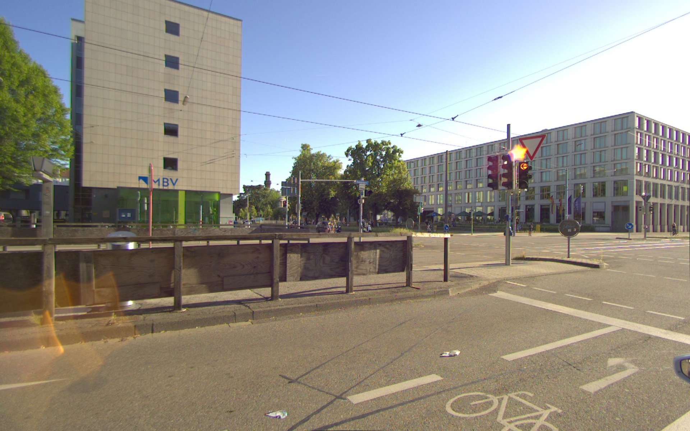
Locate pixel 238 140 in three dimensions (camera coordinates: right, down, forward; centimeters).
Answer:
(-1207, -827, 3923)

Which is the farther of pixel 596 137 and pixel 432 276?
pixel 596 137

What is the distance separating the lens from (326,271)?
249 inches

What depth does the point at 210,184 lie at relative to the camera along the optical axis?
3767 centimetres

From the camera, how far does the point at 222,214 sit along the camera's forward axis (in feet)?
125

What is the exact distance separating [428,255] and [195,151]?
101 ft

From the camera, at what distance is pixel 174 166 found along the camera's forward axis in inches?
1573

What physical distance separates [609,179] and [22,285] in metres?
90.1

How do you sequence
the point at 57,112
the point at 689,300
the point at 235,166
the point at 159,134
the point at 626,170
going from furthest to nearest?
the point at 626,170 > the point at 235,166 > the point at 159,134 > the point at 57,112 > the point at 689,300

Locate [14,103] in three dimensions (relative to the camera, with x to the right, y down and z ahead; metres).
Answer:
(-20.93, -6.94, 22.26)

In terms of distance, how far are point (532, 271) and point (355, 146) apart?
57.6m

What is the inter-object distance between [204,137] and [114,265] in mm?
35934

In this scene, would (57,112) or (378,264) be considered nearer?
(378,264)

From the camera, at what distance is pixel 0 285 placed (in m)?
4.13

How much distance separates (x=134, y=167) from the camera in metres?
34.2

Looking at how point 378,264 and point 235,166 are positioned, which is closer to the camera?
point 378,264

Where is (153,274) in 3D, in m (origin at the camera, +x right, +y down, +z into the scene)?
(-2.69, 0.75, 4.91)

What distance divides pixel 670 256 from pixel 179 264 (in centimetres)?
1808

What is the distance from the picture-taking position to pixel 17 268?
4.21 m

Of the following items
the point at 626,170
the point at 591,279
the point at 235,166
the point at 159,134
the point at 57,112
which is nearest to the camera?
the point at 591,279

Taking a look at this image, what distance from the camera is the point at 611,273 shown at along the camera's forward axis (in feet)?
32.4

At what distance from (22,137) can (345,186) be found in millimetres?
50816

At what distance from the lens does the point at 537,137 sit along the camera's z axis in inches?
422
